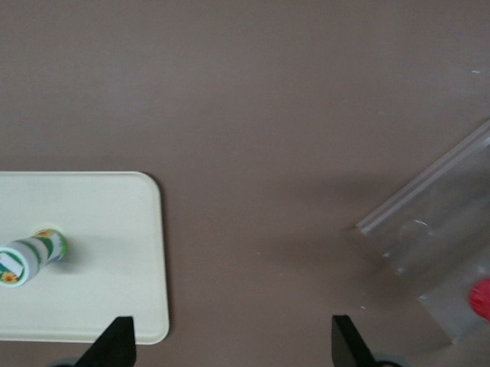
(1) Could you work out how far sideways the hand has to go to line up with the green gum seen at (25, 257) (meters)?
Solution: It's 0.278 meters left.
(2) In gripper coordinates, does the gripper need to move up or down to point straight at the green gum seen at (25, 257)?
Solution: It's down.
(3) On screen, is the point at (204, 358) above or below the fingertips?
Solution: The point at (204, 358) appears below the fingertips in the picture.
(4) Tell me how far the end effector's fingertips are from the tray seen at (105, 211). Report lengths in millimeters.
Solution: 387 millimeters away.
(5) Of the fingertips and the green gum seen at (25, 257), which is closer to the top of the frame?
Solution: The green gum seen at (25, 257) is nearer the top of the frame than the fingertips.
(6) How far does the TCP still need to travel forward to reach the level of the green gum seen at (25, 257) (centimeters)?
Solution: About 25.4 centimeters along the axis.
